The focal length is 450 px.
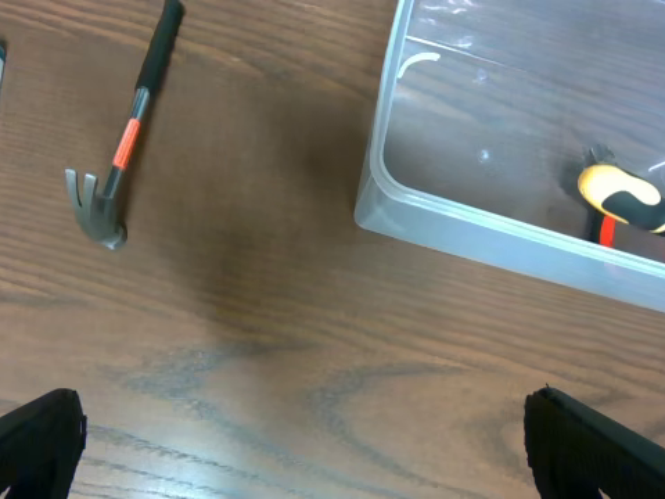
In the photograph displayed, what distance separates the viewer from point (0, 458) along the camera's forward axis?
0.224ft

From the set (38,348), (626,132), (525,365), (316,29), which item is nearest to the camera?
(38,348)

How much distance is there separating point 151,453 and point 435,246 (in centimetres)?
22.1

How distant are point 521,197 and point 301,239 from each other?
166 mm

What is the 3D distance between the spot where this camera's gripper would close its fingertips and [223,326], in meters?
0.198

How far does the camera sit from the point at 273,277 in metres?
0.294

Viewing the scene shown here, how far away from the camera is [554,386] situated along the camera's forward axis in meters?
0.310

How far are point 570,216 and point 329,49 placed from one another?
21.9 centimetres

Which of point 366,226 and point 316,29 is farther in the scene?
point 316,29

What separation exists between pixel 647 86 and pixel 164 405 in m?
0.441

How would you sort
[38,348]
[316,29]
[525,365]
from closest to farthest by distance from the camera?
1. [38,348]
2. [525,365]
3. [316,29]

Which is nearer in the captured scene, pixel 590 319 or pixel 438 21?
pixel 590 319

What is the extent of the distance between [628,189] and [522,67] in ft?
0.427

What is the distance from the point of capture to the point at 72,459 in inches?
3.52

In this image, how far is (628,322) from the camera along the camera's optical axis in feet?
1.081

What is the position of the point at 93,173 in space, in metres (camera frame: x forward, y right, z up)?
(0.289, -0.159, 0.050)

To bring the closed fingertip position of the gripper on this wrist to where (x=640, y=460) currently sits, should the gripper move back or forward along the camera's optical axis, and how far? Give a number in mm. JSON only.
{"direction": "back", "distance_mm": 29}

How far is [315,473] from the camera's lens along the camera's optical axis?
0.272 metres

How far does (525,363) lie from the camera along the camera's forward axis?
0.310m

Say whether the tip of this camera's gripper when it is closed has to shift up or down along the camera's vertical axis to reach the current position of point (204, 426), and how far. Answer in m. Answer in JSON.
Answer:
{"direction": "down", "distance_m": 0.073}

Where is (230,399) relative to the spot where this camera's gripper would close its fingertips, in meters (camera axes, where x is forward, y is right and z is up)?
(0.178, -0.056, -0.059)

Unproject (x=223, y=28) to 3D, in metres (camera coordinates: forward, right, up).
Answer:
(0.330, -0.081, 0.165)

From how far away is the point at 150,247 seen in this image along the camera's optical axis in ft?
0.934

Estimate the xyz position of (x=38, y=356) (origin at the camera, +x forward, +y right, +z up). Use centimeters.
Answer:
(25.9, -17.7, -6.5)

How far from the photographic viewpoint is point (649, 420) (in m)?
0.315

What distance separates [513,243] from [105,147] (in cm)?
26.8

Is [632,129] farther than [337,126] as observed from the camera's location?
Yes
